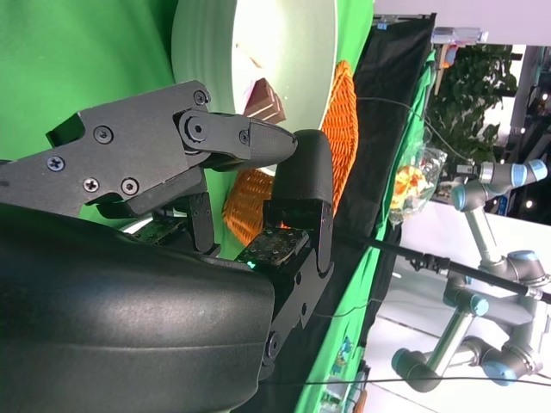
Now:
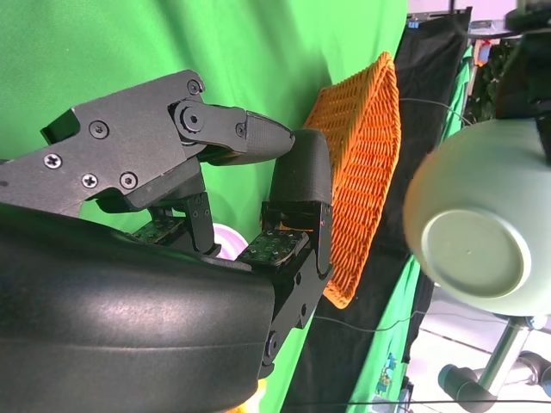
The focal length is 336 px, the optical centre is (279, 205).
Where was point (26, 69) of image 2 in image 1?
[3, 75]
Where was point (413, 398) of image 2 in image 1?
[367, 379]
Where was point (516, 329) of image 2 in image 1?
[461, 316]
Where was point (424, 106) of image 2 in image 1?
[388, 105]
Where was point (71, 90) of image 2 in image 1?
[45, 94]
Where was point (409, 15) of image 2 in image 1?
[377, 16]
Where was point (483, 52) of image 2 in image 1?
[450, 54]
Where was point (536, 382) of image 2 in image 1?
[477, 363]
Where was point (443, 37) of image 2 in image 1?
[409, 40]
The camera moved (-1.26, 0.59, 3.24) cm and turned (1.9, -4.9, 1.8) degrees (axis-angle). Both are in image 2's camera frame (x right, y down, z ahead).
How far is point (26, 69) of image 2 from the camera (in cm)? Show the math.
In image 1: (3, 75)
Lens distortion: small
Corrected for the turn = (3, 75) rotated by (-1.9, 4.9, -1.8) degrees = (47, 103)
Parallax in y = 103 − 69 = 34 px
Pixels from centre = 103 − 205 = -102 px
Depth = (focal length × move down − pixels from centre × move ahead) / parallax = (336 × 0.59 − (-102) × 3.24) / 34 = (198.24 − (-330.48)) / 34 = 528.72 / 34 = 15.6 cm
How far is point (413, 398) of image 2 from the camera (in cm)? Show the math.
In image 1: (367, 379)
Lens distortion: small
Corrected for the turn = (367, 379) rotated by (-1.9, 4.9, -1.8) degrees = (406, 395)
Parallax in x = 406 − 413 = -7 px, too small to triangulate
Depth ≈ 158.2 cm
